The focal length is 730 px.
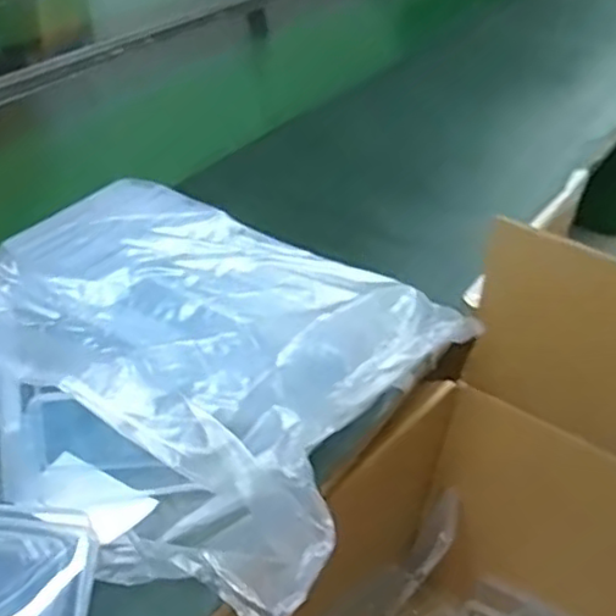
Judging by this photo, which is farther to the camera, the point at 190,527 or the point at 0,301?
the point at 0,301

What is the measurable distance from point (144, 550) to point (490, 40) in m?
1.441

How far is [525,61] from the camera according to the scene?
61.34 inches

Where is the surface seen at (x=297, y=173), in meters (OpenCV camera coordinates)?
(-0.019, -0.165, 0.943)

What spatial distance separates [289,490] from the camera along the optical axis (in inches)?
17.79

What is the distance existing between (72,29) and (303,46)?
57.6 centimetres

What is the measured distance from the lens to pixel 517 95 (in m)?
1.440

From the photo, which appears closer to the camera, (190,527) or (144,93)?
(190,527)

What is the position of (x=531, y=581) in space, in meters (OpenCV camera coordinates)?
(0.238, 0.300, 0.826)

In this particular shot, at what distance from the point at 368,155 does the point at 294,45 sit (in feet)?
1.422

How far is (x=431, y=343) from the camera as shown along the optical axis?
595mm

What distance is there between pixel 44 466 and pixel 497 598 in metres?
0.534

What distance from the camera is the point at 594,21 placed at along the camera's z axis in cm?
171.9

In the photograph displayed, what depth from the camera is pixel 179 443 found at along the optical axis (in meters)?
0.440

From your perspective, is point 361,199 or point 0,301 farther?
point 361,199

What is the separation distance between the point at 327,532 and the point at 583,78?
127.2cm

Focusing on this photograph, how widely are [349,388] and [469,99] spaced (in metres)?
0.968

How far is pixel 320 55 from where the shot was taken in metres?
1.396

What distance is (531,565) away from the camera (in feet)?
2.697

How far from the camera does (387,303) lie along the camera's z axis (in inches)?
24.81

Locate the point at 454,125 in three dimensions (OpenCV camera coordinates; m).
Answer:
(0.235, -0.302, 1.321)

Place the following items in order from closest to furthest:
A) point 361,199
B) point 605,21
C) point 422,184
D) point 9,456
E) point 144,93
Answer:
point 9,456 < point 361,199 < point 422,184 < point 144,93 < point 605,21

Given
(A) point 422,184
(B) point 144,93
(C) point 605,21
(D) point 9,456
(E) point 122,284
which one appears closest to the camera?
(D) point 9,456
